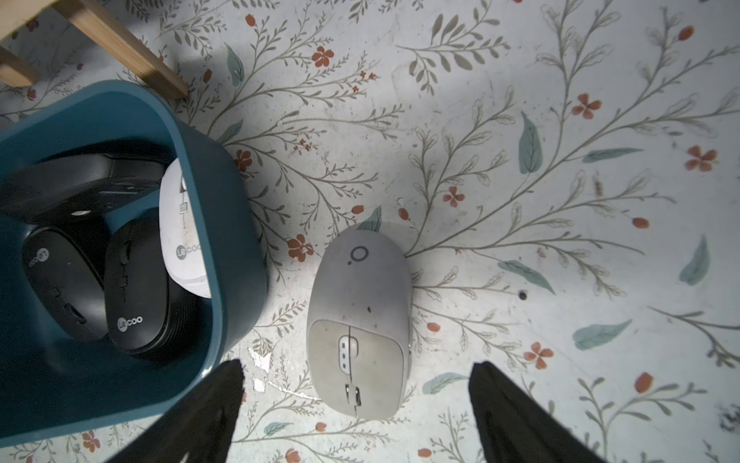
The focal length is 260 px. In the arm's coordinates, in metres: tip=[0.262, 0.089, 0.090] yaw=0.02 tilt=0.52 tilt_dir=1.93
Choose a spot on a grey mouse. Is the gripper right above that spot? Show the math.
Grey mouse: at (358, 332)
Where the gripper would land: (376, 332)
Error right in the image ≈ -0.010 m
Error up in the image ≈ 0.000 m
Image right, in the arm's axes = (cos(yaw), sin(yaw)) = (cos(0.02), sin(0.02)) = (1.000, 0.020)
Image up, in the arm's axes = (-sin(yaw), cos(yaw)) = (-0.020, 1.000)
Move = error right × image right + error up × image up = -0.010 × (1.000, 0.020) + 0.000 × (-0.020, 1.000) = (-0.010, 0.000) m
New position = tip + move = (0.262, 0.089) + (-0.010, 0.000) = (0.252, 0.089) m
Distance to move = √((-0.010)² + 0.000²) = 0.010 m
Lined up (within 0.02 m)? 0.010 < 0.02, so yes
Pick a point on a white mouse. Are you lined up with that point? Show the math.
White mouse: at (178, 234)
Where the gripper would land: (376, 332)
Error right in the image ≈ -0.129 m
Error up in the image ≈ 0.048 m
Image right, in the arm's axes = (cos(yaw), sin(yaw)) = (cos(0.02), sin(0.02)) = (1.000, 0.020)
Image up, in the arm's axes = (-sin(yaw), cos(yaw)) = (-0.020, 1.000)
Move = error right × image right + error up × image up = -0.129 × (1.000, 0.020) + 0.048 × (-0.020, 1.000) = (-0.130, 0.045) m
New position = tip + move = (0.262, 0.089) + (-0.130, 0.045) = (0.132, 0.134) m
Distance to move = √((-0.130)² + 0.045²) = 0.138 m
Lined up (within 0.02 m)? 0.138 ≥ 0.02, so no
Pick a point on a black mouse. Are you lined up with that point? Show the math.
Black mouse: at (150, 307)
Where the gripper would land: (376, 332)
Error right in the image ≈ -0.154 m
Error up in the image ≈ 0.001 m
Image right, in the arm's axes = (cos(yaw), sin(yaw)) = (cos(0.02), sin(0.02)) = (1.000, 0.020)
Image up, in the arm's axes = (-sin(yaw), cos(yaw)) = (-0.020, 1.000)
Move = error right × image right + error up × image up = -0.154 × (1.000, 0.020) + 0.001 × (-0.020, 1.000) = (-0.154, -0.002) m
New position = tip + move = (0.262, 0.089) + (-0.154, -0.002) = (0.108, 0.087) m
Distance to move = √((-0.154)² + (-0.002)²) = 0.154 m
Lined up (within 0.02 m)? 0.154 ≥ 0.02, so no
